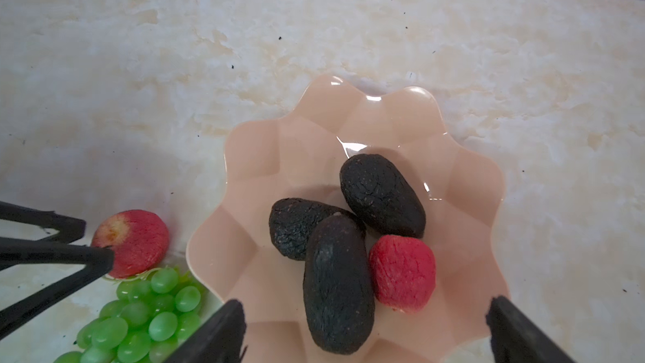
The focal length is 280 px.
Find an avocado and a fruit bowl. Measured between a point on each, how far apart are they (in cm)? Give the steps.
Avocado: pixel (338, 279), depth ≈ 18.6 cm
Fruit bowl: pixel (286, 155), depth ≈ 27.4 cm
Offset across the image ≈ 9.9 cm
Depth offset = 27.4 - 18.6 = 8.8 cm
Straight-line distance = √(offset across the image² + depth offset²) = √(9.9² + 8.8²) = 13.2 cm
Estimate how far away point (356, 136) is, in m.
0.29
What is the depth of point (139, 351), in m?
0.20
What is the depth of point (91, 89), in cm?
34.1
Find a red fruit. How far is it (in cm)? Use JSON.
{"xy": [403, 264], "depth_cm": 20.2}
